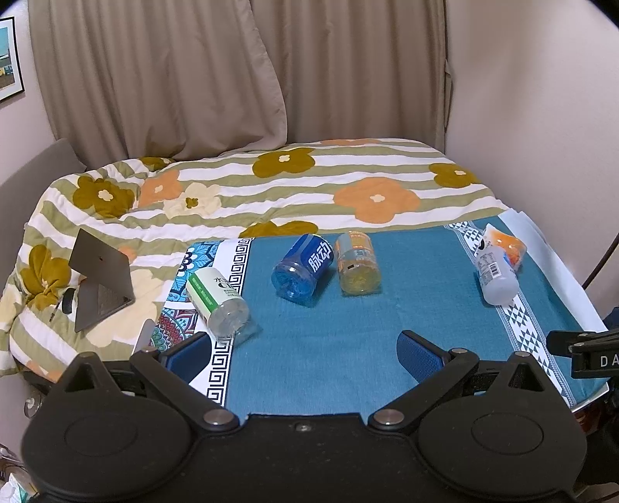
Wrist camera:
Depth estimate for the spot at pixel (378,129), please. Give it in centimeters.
Somewhere near 142.2 centimeters.

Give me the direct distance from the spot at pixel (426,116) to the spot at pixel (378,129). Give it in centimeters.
Around 29.3 centimeters, point to point.

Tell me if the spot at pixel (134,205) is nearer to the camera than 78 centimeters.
no

